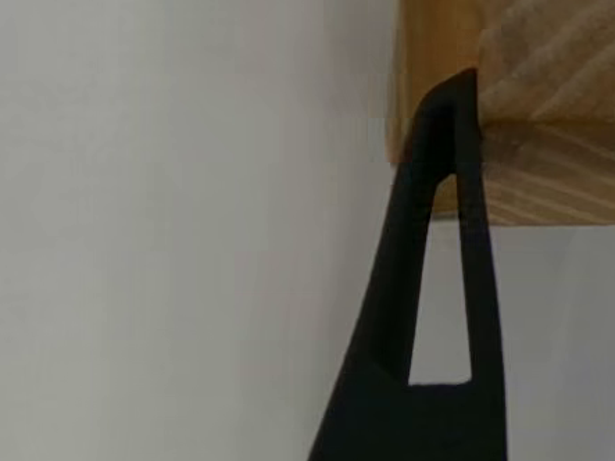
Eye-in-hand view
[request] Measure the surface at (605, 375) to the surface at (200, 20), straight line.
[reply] My estimate is 12.2 centimetres.
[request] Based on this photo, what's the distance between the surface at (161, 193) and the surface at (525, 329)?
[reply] I'd say 8.6 centimetres.
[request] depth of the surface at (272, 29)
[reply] 18.2 centimetres from the camera.
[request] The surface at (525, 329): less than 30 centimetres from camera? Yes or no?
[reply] Yes
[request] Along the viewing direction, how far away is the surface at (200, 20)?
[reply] Looks like 18.3 centimetres.
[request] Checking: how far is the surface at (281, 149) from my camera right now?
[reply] 19.2 centimetres or so.
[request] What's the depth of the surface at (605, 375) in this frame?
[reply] 20.9 centimetres.
